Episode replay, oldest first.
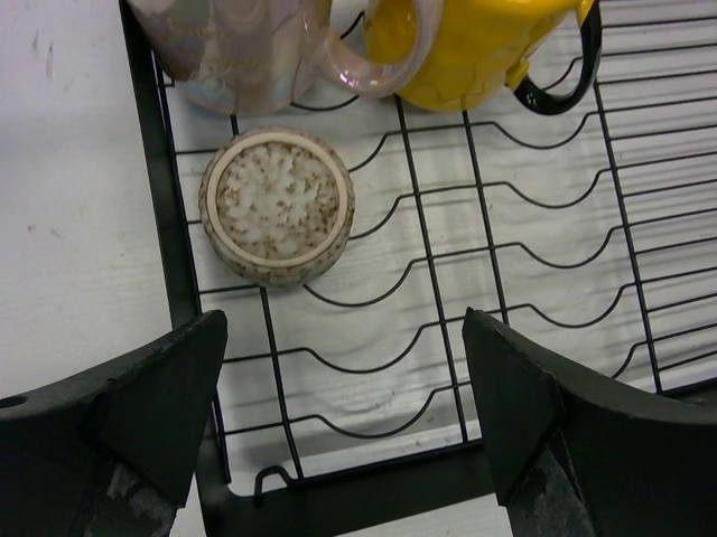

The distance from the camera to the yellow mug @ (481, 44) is 18.0 centimetres.
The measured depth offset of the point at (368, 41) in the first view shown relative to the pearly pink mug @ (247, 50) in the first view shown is 5.7 centimetres.
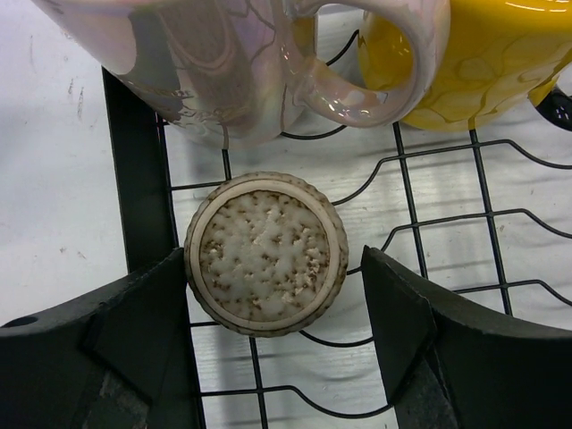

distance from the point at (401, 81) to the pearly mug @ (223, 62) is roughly 6.2 centimetres
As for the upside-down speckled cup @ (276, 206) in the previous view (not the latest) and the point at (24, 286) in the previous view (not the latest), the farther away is the point at (24, 286) in the previous view (not the latest).
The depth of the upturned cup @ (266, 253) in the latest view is 13.6 centimetres.
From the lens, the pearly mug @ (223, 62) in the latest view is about 10.3 centimetres away.
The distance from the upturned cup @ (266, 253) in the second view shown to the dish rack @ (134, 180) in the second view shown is 6.5 centimetres.
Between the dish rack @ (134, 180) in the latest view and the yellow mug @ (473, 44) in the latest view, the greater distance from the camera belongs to the dish rack.
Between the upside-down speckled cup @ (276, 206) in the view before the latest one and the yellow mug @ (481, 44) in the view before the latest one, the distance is 10.9 centimetres.
